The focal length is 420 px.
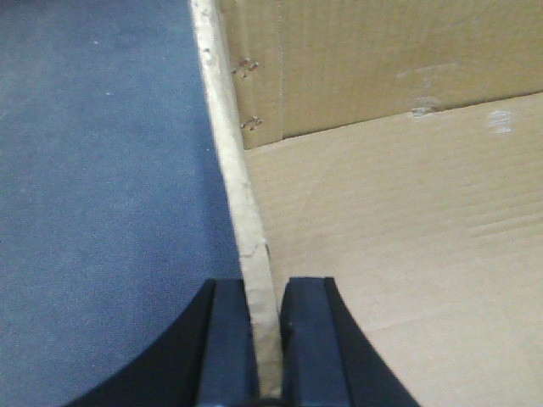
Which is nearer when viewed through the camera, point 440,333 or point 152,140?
point 440,333

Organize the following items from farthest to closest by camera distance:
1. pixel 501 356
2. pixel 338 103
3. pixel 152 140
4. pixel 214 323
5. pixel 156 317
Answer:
pixel 152 140 → pixel 156 317 → pixel 338 103 → pixel 501 356 → pixel 214 323

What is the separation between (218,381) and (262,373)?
0.071 feet

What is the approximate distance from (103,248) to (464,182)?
0.35 meters

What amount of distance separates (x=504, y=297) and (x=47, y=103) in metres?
0.58

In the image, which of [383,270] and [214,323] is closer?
[214,323]

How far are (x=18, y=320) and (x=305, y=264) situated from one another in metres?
0.30

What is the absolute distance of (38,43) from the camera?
0.66 meters

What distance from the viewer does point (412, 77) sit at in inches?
11.91

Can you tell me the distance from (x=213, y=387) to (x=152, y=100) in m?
0.53

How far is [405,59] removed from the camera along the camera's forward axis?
285 mm

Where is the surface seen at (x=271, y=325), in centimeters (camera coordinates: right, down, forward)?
(0.2, 3.2, 9.5)

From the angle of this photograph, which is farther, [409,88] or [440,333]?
[409,88]

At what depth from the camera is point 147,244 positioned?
443mm

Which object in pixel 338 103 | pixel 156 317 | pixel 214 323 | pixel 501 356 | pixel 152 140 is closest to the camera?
pixel 214 323

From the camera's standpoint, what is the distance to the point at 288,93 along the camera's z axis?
285 millimetres

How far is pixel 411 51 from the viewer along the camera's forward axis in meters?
0.28

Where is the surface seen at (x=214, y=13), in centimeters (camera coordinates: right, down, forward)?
(-1.5, -5.3, 13.2)

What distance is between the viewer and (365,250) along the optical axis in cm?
28.7

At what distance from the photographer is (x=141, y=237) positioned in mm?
449

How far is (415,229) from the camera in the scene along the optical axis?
294 mm

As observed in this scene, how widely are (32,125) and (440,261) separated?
0.53m

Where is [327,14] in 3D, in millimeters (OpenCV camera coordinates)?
(37, -95, 236)
